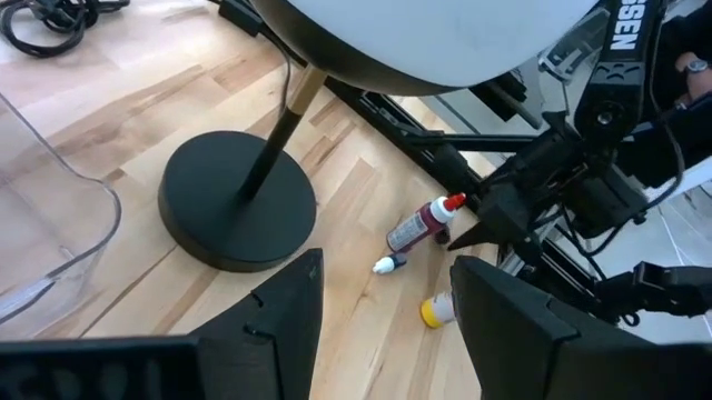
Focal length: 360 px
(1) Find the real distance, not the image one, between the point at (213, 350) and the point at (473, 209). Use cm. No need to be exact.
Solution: 61cm.
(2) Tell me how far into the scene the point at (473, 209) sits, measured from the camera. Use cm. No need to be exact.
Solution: 61cm.
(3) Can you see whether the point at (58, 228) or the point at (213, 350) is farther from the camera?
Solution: The point at (58, 228).
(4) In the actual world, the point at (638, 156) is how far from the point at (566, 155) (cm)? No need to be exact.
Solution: 15cm.
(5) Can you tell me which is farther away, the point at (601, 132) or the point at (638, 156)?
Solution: The point at (638, 156).
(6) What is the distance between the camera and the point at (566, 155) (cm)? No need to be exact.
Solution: 41cm.
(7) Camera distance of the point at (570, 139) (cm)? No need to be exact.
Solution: 41cm.
